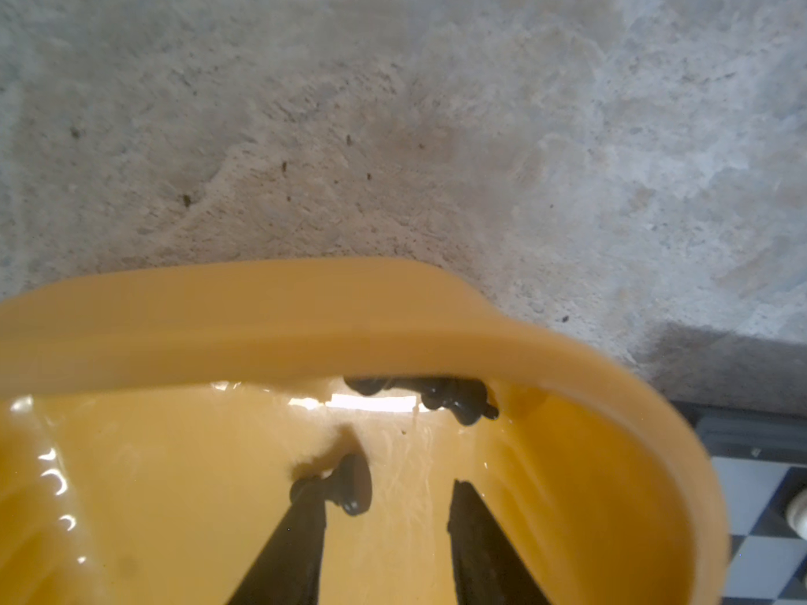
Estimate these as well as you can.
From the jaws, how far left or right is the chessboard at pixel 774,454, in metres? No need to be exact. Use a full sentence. The side offset from the fingertips to the chessboard at pixel 774,454 works out to 0.12 m to the right.
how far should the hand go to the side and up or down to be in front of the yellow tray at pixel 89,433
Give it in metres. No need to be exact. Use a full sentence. Before approaching the yellow tray at pixel 89,433, the arm must first move 0.09 m to the left and 0.00 m up.
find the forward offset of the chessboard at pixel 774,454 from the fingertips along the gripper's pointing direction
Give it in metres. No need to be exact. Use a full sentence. The remaining forward travel before the fingers are even with the chessboard at pixel 774,454 is 0.02 m.
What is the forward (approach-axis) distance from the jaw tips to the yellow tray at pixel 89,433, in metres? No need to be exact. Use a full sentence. The gripper's remaining advance to be level with the yellow tray at pixel 89,433 is 0.02 m.
